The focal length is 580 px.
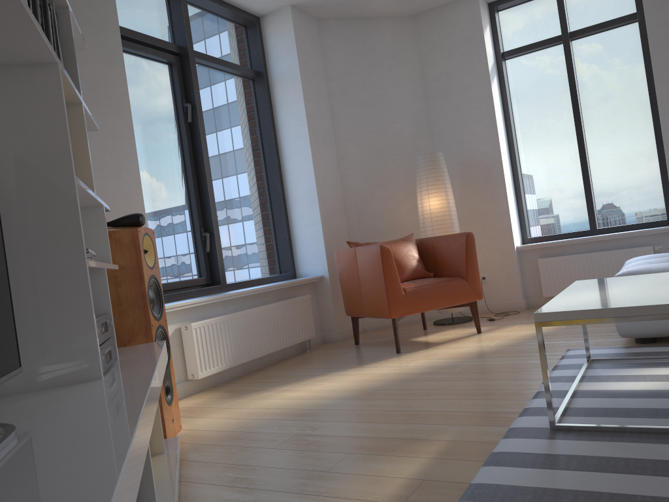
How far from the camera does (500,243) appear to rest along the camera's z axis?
5455 millimetres

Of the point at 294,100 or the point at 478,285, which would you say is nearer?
the point at 478,285

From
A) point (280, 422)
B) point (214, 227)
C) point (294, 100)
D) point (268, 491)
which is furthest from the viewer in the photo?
point (294, 100)

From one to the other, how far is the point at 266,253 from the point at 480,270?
2057 mm

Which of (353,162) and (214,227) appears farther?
(353,162)

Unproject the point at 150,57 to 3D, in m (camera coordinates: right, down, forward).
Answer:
(-1.34, -1.41, 4.21)

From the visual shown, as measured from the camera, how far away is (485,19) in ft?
18.2

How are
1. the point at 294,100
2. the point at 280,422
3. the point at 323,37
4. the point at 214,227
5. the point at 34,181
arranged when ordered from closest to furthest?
the point at 34,181, the point at 280,422, the point at 214,227, the point at 294,100, the point at 323,37

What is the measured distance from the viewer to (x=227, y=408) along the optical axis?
127 inches

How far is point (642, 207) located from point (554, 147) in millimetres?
962

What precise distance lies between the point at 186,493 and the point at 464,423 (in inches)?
44.1

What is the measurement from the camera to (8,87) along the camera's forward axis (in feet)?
5.44

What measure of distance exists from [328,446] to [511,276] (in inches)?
140

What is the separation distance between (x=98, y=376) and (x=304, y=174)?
3.63 metres

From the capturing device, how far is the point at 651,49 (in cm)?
474

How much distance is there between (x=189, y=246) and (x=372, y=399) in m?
2.02

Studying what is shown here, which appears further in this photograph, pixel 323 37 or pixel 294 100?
pixel 323 37

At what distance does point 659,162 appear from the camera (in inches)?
199

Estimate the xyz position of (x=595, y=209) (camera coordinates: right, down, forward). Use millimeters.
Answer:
(2446, -389, 5431)

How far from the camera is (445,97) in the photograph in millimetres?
5634

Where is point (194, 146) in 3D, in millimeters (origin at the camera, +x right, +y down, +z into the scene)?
(-1074, -799, 4440)

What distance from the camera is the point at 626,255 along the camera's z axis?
16.3 ft

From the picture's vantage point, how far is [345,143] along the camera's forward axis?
217 inches
